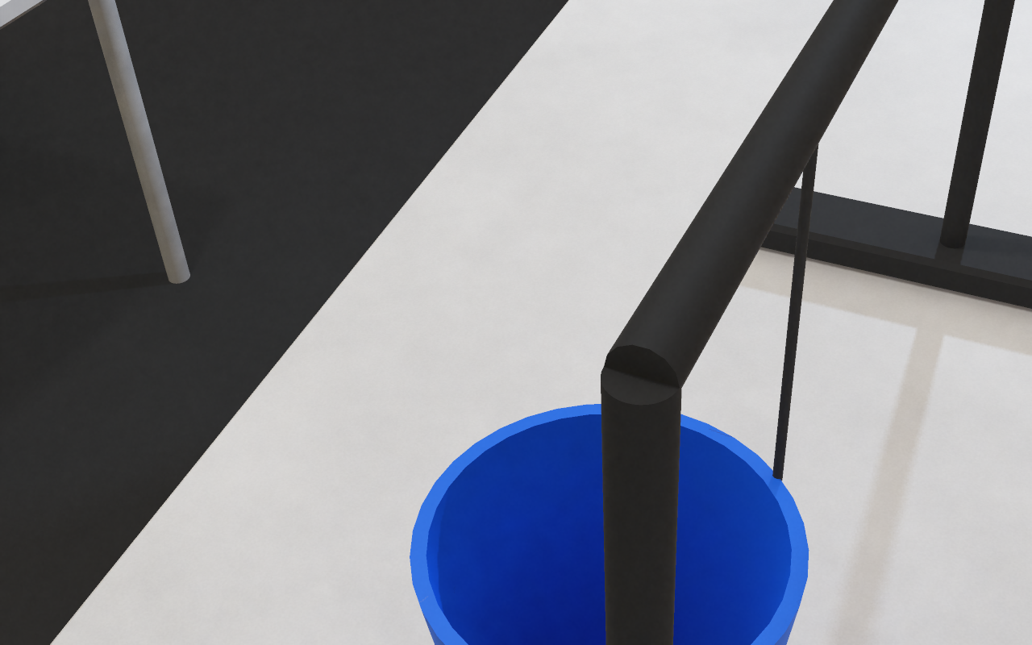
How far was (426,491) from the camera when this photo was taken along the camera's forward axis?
0.408 meters

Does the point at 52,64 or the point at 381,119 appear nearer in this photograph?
the point at 381,119

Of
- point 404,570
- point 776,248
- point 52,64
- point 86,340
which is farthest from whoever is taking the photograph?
point 52,64

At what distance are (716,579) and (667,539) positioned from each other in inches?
4.63

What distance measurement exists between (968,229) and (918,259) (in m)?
0.026

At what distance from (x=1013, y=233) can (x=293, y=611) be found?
288 millimetres

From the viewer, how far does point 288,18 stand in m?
2.237

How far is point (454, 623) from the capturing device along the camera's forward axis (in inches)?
9.88

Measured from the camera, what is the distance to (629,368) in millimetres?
144

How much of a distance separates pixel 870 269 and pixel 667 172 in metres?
0.100

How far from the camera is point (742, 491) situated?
9.90 inches

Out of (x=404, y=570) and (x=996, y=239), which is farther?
(x=996, y=239)

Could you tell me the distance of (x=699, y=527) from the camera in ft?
0.874

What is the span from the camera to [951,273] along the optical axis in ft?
1.517

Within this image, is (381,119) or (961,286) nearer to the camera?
(961,286)

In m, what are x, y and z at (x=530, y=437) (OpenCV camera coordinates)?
(0.003, 0.023, 0.260)

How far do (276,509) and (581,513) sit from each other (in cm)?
16.0

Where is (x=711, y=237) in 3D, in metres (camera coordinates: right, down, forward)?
(0.023, -0.010, 0.156)

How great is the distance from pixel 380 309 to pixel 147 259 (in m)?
1.317

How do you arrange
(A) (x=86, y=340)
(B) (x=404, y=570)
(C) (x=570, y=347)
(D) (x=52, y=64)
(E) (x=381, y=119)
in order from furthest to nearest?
1. (D) (x=52, y=64)
2. (E) (x=381, y=119)
3. (A) (x=86, y=340)
4. (C) (x=570, y=347)
5. (B) (x=404, y=570)

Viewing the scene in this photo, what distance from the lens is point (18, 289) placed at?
66.28 inches

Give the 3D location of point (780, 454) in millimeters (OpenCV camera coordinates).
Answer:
(49, 24, 240)

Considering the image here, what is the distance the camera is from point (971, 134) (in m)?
0.438
